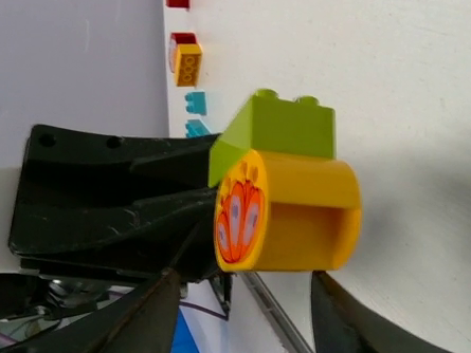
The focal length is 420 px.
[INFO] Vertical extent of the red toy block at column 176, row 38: 3.0 centimeters
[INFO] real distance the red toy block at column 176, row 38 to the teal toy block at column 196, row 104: 9.8 centimeters
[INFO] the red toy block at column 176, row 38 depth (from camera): 60.6 centimeters
